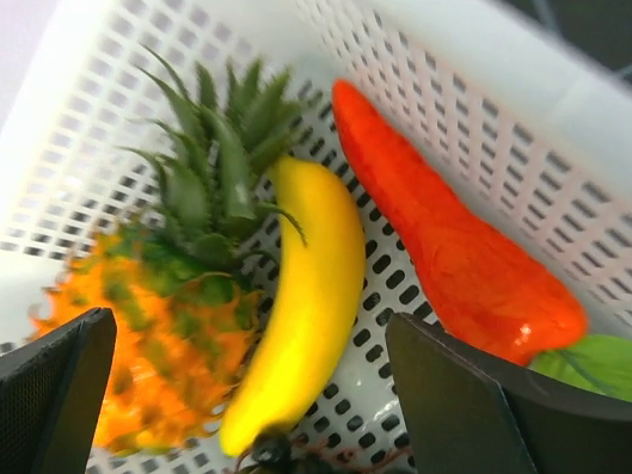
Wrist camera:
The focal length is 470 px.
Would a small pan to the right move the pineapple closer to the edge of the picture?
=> Yes
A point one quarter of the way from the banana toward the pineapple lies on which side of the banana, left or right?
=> Left
